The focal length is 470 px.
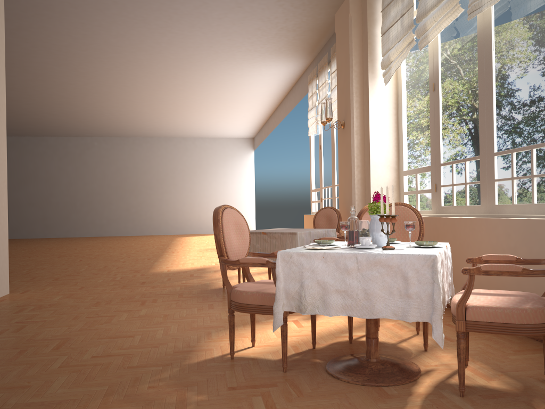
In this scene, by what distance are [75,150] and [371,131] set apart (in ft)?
53.0

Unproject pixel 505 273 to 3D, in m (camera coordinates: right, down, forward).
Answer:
(1.04, 0.29, 2.11)

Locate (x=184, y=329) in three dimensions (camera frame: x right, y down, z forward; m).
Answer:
(-0.67, 0.90, 3.57)

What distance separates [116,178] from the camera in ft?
62.5

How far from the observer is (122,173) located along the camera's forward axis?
19093 mm

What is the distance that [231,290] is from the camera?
9.25ft

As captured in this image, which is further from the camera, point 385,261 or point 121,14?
point 121,14

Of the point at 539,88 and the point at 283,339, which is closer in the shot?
the point at 283,339

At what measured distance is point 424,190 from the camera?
4.89m

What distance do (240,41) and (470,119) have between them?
18.4 feet

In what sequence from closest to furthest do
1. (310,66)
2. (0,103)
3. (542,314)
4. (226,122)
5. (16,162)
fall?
(542,314)
(0,103)
(310,66)
(226,122)
(16,162)

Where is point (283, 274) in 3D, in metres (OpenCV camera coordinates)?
(0.06, 0.33, 2.40)

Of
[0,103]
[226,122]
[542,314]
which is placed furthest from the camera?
[226,122]

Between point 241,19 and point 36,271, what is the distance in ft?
17.1

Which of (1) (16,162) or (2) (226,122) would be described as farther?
(1) (16,162)

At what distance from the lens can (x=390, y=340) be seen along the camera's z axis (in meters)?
3.17

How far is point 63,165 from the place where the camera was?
18.7m

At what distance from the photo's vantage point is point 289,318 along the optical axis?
12.7 feet

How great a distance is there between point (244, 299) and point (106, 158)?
58.2 ft

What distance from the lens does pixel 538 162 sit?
10.7ft

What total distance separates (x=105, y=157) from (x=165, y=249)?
29.6 feet

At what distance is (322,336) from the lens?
130 inches

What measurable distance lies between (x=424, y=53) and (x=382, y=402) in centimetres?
384
